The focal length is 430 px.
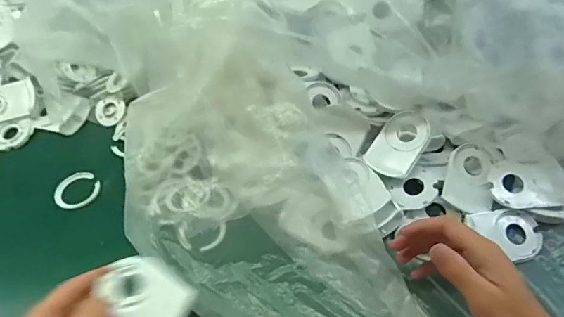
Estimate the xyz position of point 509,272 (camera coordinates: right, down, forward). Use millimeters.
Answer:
(183, 92, 329)

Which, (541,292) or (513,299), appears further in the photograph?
(541,292)

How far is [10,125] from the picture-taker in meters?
0.632

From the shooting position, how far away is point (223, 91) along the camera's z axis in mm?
509

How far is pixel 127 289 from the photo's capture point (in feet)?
1.324

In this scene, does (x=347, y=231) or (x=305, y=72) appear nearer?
(x=347, y=231)

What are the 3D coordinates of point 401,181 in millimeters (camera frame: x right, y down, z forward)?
(137, 27, 479)

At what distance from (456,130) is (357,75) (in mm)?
142

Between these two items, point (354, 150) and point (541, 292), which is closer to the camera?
point (541, 292)

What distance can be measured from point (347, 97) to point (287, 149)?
118 millimetres

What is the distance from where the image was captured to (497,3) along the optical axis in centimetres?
48.0

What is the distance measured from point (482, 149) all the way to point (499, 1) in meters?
0.174

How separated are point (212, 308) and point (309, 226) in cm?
12.8

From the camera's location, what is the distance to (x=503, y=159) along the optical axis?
0.479 meters

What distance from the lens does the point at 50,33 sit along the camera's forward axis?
0.610 metres

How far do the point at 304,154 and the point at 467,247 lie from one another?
0.206 metres

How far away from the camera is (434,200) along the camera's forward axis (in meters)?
0.473

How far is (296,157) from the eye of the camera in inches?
19.18

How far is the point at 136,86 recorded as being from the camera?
592mm

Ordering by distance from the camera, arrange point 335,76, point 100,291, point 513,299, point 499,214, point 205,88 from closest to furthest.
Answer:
point 513,299 → point 100,291 → point 499,214 → point 205,88 → point 335,76

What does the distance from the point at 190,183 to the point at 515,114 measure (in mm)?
400

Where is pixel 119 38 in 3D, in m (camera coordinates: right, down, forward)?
(-0.210, -0.157, 0.582)

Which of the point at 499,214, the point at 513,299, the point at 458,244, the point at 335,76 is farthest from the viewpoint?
the point at 335,76
